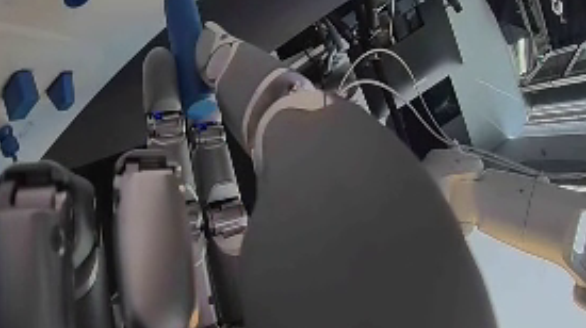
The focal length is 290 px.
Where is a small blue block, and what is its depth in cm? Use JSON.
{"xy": [22, 94], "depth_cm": 13.0}
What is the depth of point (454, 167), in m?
0.404
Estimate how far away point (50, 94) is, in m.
0.169
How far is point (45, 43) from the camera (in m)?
0.132
